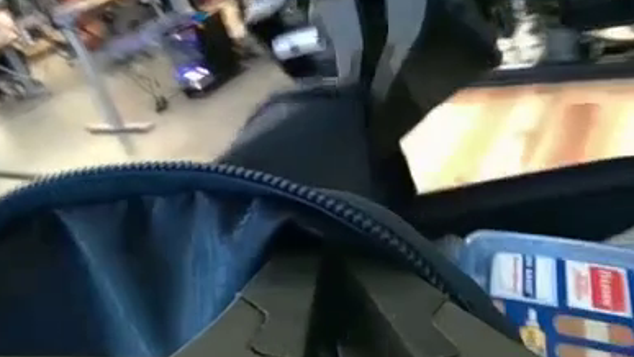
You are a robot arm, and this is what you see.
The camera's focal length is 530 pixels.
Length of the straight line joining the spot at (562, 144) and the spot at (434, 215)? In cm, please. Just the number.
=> 24.9
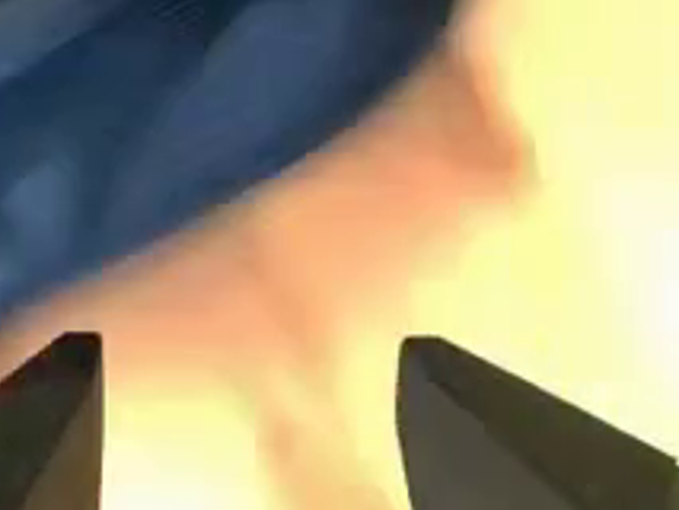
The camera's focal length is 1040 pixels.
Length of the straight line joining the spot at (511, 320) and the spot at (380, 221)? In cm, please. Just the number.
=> 2.7
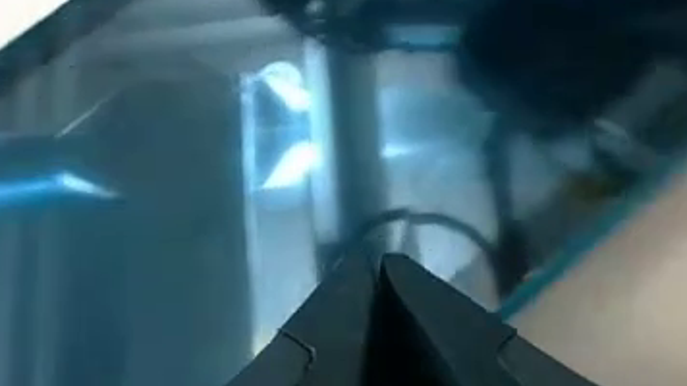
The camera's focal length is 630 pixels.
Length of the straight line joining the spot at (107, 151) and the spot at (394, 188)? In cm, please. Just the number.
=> 6.3
